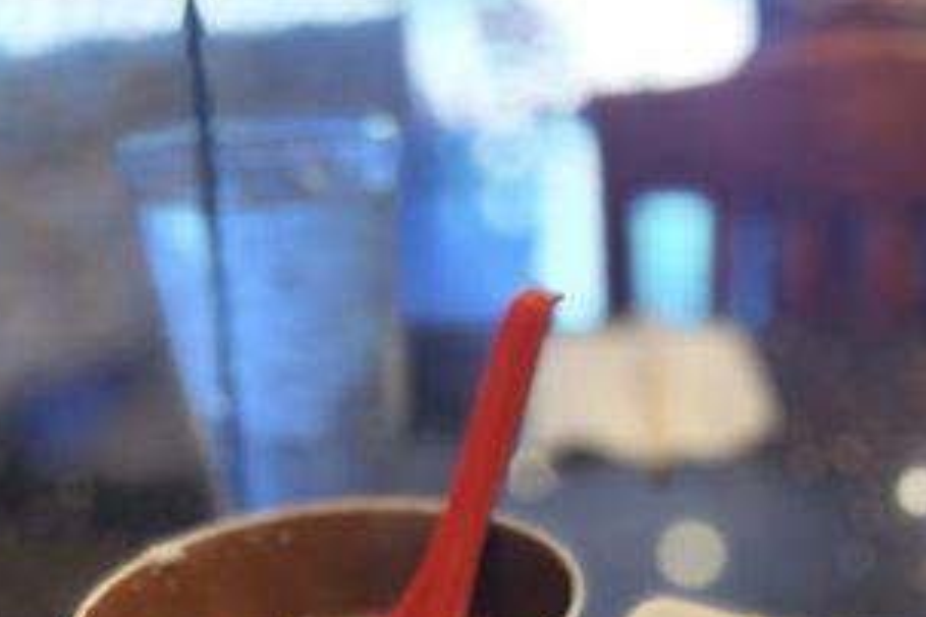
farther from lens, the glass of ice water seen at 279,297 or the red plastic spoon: glass of ice water
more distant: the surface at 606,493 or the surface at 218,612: surface at 606,493
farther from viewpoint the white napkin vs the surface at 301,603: white napkin
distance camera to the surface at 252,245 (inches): 24
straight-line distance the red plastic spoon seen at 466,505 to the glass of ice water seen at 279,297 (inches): 5
